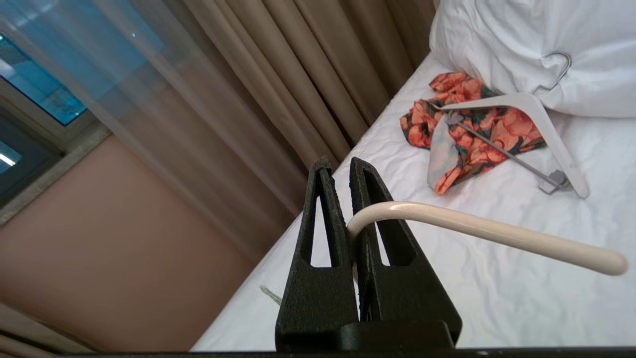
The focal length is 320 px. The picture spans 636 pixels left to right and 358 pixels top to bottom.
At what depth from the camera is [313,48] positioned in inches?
61.51

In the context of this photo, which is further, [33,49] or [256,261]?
[256,261]

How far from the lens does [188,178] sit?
1433 millimetres

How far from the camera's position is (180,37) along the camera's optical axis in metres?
1.331

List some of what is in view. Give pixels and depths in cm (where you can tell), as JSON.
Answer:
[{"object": "orange garment", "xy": [472, 120], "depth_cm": 82.7}, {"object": "hanger", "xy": [476, 231]}]

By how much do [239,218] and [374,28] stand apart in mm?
1254

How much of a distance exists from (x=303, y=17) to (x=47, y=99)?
44.83 inches

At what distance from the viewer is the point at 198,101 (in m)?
1.374

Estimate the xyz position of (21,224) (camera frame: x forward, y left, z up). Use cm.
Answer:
(109.7, 104.0, -15.3)

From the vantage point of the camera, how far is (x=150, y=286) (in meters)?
1.392

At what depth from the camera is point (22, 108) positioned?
44.68 inches

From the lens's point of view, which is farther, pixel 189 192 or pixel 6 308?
pixel 189 192

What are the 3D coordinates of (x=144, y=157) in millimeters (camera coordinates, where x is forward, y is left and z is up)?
(1274, 700, 92)

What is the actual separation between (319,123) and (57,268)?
1.273 m

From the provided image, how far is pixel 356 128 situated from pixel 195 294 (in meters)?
1.181

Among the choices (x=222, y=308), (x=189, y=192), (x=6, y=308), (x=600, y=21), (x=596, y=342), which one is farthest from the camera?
(x=222, y=308)

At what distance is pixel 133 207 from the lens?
1317mm

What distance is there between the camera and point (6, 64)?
3.653 feet
